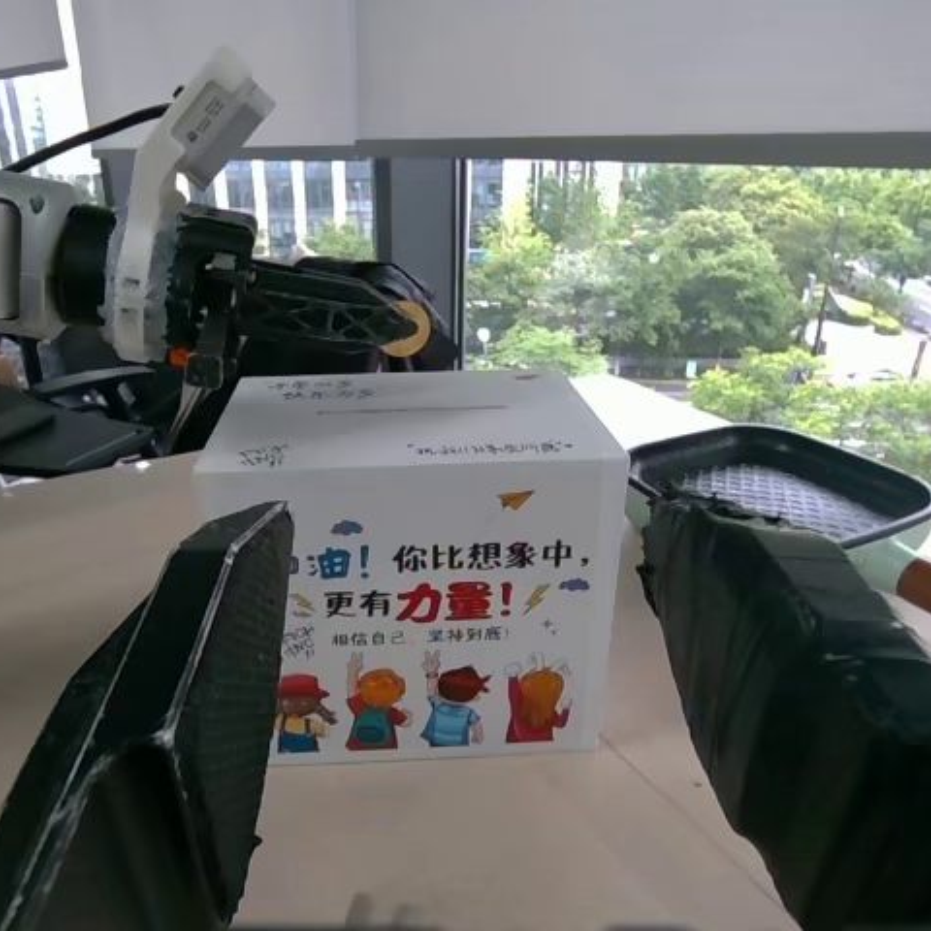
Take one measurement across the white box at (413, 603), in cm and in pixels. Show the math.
Actual size ≈ 16.8 cm
Opposite edges: (408, 375), (418, 757)
Apparent size = √((418 - 408)² + (757 - 375)²) = 382 px
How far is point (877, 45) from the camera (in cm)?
54.5
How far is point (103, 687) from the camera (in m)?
0.065
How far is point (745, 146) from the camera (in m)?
0.639
